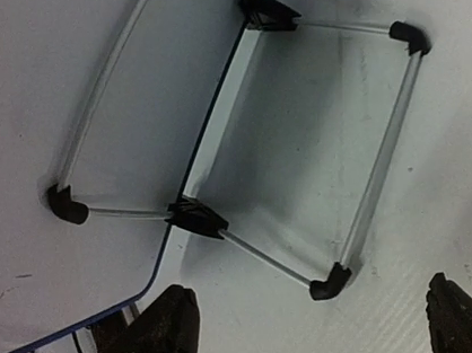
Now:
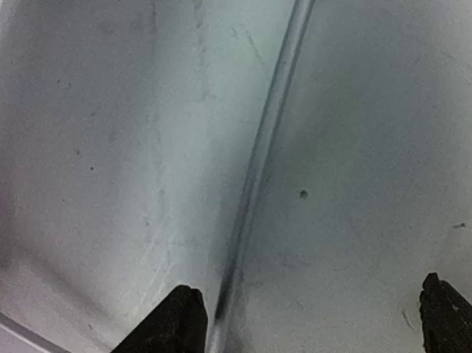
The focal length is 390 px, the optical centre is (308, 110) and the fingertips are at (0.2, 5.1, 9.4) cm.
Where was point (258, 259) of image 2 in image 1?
[383, 205]
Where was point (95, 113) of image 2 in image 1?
[305, 128]
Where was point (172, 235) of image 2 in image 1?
[343, 192]
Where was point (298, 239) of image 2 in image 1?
[405, 194]
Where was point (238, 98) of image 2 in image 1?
[382, 118]
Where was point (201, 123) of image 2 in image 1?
[363, 132]
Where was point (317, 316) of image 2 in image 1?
[409, 238]
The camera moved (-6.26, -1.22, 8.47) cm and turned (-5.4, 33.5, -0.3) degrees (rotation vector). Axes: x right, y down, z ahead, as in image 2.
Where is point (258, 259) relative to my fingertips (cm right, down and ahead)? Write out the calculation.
Match in image 1: (383, 205)
Lens distortion: small
Without the rotation = (383, 205) rotated by (5.4, -33.5, 0.3) degrees = (146, 170)
Disparity in x = 146 - 258 = -112 px
Pixels from centre = 146 - 308 = -162 px
Depth = (focal length · move right - pixels from centre · move ahead) / disparity = (390 · (-6.26) - (-162) · 8.47) / (-112) = (-2441.4 - (-1372.14)) / (-112) = -1069.26 / (-112) = 9.5 cm
Right of the camera ≈ -1.3 cm
Down from the camera ≈ 3.9 cm
Offset = (right, down, depth) - fingertips = (-1.3, 3.9, 9.5) - (0.2, 5.1, 9.4) = (-1.5, -1.2, 0.1) cm
Between the fingers? maybe
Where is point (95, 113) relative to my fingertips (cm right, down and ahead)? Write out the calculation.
Match in image 1: (305, 128)
Lens distortion: too large to triangulate
Estimated depth ≈ 12.1 cm
Right of the camera ≈ -7.4 cm
Down from the camera ≈ 0.1 cm
Offset = (right, down, depth) - fingertips = (-7.4, 0.1, 12.1) - (0.2, 5.1, 9.4) = (-7.6, -5.0, 2.7) cm
Between the fingers? no
